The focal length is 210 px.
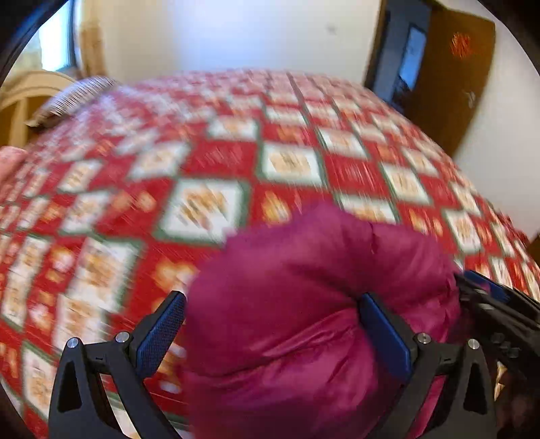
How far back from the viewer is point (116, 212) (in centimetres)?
19.3

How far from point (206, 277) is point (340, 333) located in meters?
0.074

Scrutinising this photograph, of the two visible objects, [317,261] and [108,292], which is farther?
[108,292]

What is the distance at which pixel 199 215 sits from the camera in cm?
20.0

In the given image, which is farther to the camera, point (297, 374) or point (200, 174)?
point (200, 174)

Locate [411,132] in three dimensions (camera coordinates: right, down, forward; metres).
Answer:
(0.412, -0.296, 0.459)

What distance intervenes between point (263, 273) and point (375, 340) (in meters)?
0.064

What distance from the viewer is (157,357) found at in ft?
0.224

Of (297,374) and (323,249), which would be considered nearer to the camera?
(297,374)

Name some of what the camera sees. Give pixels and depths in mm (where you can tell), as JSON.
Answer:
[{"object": "magenta puffer jacket", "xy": [314, 290], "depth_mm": 95}, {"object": "striped pillow", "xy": [71, 98]}, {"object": "brown door", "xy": [449, 78]}]

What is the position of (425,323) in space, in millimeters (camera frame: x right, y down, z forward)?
(93, 55, 92)

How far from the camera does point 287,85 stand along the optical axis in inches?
23.12

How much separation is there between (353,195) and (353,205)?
0.060ft

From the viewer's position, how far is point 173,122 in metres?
0.339

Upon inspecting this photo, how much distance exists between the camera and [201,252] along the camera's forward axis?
17.5cm

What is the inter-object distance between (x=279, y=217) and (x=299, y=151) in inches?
5.38

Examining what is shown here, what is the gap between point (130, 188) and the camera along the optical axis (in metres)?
0.218

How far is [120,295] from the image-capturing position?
0.456 feet
